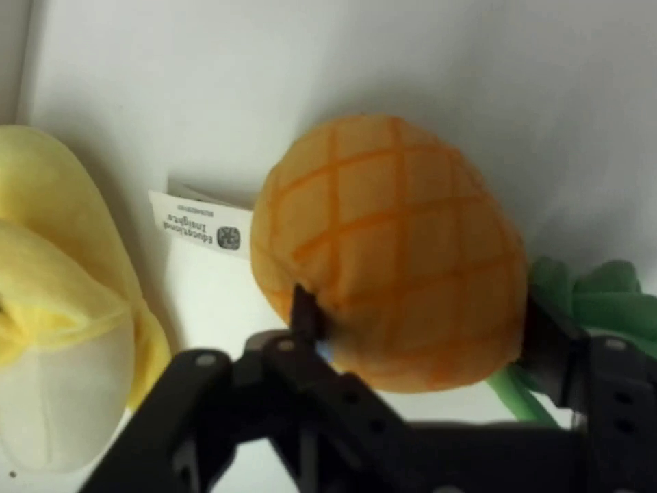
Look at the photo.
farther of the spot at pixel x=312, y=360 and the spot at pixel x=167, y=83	the spot at pixel x=167, y=83
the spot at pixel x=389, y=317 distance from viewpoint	14 cm
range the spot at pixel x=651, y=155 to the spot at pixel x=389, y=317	14 cm
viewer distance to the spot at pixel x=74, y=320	17 cm
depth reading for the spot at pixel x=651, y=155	20 cm
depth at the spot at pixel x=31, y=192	17 cm
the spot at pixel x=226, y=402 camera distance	11 cm
